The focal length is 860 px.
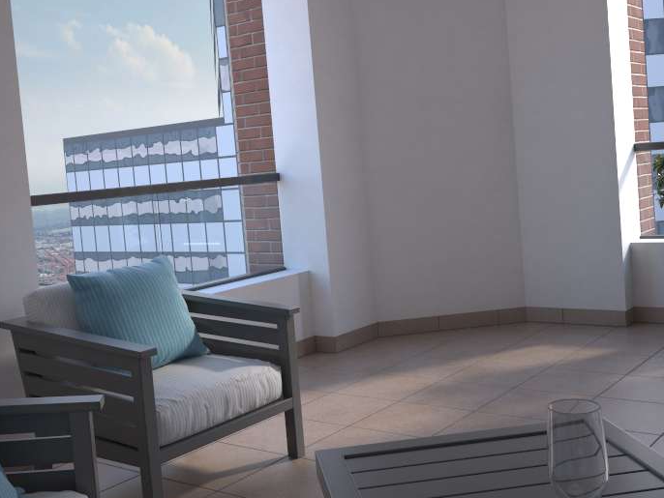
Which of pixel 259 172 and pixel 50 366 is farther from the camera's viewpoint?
pixel 259 172

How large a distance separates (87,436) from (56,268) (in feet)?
6.59

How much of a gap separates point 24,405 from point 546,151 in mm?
4013

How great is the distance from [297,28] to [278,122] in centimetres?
57

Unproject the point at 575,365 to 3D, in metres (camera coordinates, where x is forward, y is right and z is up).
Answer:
(4.47, 1.25, -0.60)

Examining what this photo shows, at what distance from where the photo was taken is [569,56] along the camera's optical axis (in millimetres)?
5229

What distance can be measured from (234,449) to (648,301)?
2.95 meters

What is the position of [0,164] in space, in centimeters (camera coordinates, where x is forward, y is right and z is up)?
(341, -133, 34)

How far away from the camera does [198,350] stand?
343 centimetres

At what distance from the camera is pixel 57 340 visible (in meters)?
3.00

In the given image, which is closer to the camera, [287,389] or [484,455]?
[484,455]

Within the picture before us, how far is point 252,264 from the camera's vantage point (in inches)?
200

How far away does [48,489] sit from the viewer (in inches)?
86.8

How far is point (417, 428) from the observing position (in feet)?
11.9

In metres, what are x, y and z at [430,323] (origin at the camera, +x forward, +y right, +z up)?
(5.56, 0.63, -0.48)

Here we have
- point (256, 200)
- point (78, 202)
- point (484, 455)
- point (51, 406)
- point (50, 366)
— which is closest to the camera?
point (484, 455)

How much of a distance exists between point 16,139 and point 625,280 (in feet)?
11.8

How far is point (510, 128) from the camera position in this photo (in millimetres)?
5512

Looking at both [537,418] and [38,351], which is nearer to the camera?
[38,351]

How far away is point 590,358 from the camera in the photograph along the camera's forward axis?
4.58 m

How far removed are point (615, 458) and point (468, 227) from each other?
12.2 feet

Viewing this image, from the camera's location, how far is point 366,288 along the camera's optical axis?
542 cm

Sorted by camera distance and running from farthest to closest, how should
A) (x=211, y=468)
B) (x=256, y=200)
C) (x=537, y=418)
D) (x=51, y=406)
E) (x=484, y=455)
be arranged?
1. (x=256, y=200)
2. (x=537, y=418)
3. (x=211, y=468)
4. (x=51, y=406)
5. (x=484, y=455)
